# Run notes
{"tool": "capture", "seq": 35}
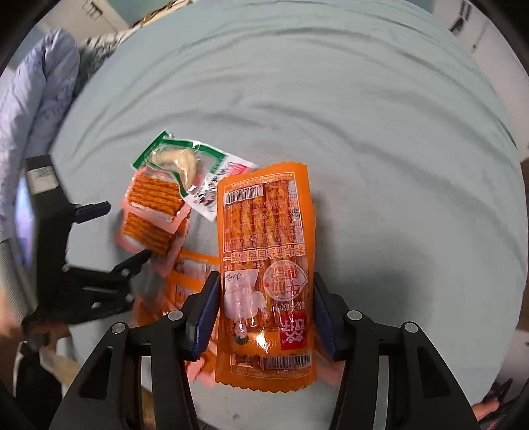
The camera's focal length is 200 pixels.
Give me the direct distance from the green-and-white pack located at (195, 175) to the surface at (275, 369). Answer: 155 millimetres
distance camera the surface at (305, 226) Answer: 104 millimetres
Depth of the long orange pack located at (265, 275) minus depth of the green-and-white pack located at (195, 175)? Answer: -69 millimetres
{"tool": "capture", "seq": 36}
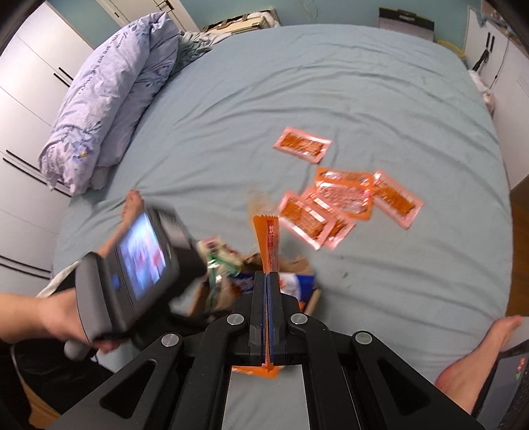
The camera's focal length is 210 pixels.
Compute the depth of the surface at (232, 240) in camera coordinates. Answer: 427 millimetres
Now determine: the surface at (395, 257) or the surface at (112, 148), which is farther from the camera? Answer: The surface at (112, 148)
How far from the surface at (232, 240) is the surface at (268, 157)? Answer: 200 millimetres
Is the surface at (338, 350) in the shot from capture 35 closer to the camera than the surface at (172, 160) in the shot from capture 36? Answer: Yep
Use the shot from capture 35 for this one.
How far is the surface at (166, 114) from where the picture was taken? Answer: 220 millimetres
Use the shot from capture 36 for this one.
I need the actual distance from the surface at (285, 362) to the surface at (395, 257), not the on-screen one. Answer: 345 millimetres
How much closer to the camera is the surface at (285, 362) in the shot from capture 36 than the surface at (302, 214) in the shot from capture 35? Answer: 36 millimetres
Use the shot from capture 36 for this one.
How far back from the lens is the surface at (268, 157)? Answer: 467 millimetres
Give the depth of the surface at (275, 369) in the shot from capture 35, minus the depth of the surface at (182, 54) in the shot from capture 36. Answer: -758 millimetres
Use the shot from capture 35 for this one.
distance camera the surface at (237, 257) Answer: 104 millimetres
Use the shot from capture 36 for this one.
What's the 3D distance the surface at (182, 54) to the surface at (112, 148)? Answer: 647 millimetres
